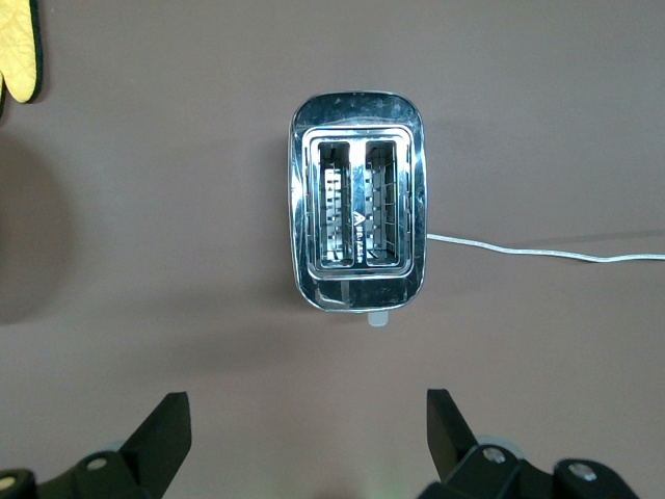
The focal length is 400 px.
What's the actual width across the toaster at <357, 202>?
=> Approx. 15.4 cm.
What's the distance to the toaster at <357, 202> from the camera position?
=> Approx. 45.3 cm.
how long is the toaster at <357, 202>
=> Approx. 24.6 cm.
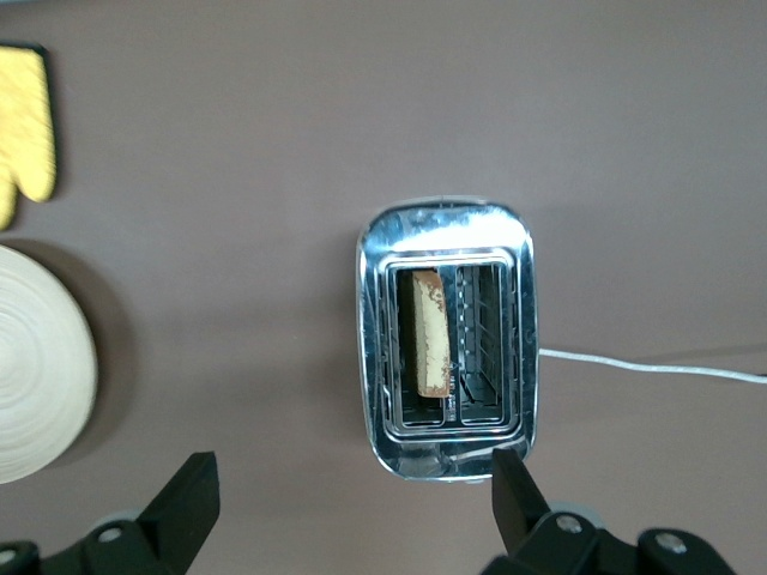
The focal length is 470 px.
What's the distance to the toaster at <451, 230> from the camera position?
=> Approx. 39.0 cm.
